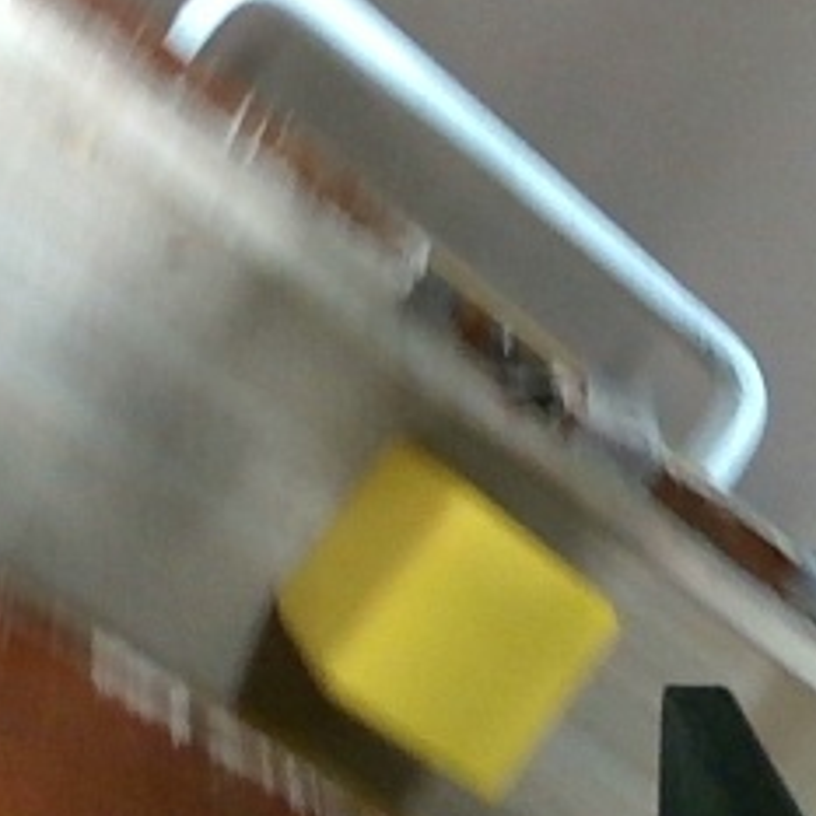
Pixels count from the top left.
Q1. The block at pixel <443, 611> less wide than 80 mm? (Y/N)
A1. Y

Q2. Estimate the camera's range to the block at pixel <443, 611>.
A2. 28.4 cm

